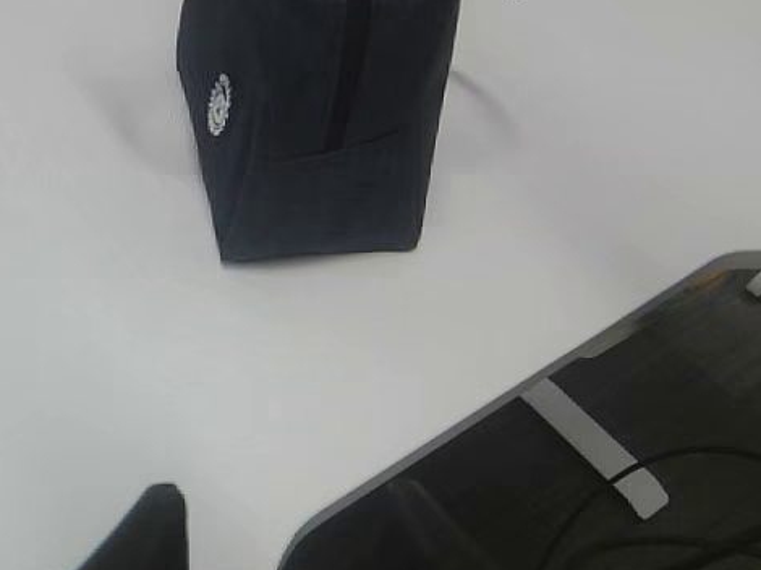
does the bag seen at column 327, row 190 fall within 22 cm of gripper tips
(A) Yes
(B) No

B

